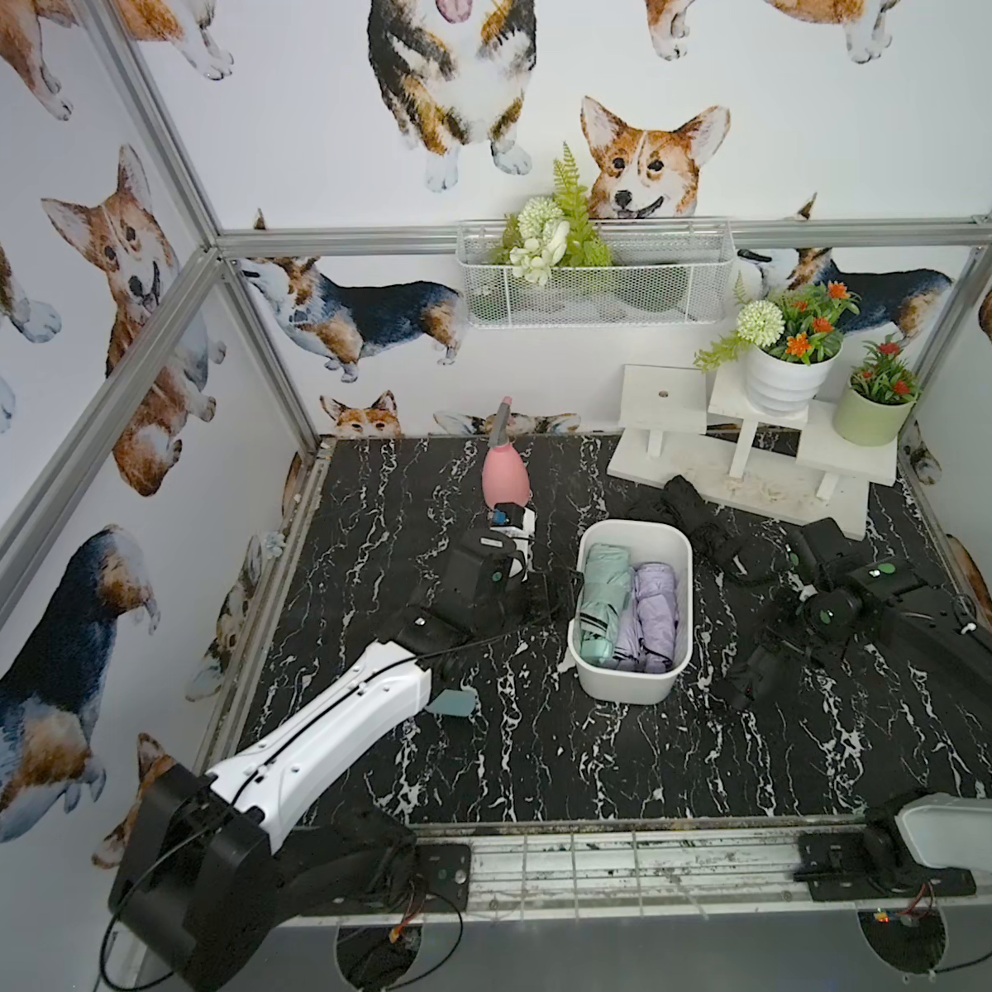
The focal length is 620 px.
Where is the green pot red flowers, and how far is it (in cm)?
(873, 404), 93.1 cm
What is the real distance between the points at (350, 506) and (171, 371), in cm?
37.2
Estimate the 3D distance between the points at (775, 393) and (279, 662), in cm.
84.8
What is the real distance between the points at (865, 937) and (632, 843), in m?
0.281
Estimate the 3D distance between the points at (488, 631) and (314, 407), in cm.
77.2
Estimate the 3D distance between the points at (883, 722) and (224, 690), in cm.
99.0
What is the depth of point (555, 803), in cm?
81.4
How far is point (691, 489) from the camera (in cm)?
109.1
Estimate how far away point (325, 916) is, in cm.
72.7
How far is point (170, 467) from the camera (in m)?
0.839
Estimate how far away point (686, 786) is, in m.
0.824
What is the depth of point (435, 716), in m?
0.887
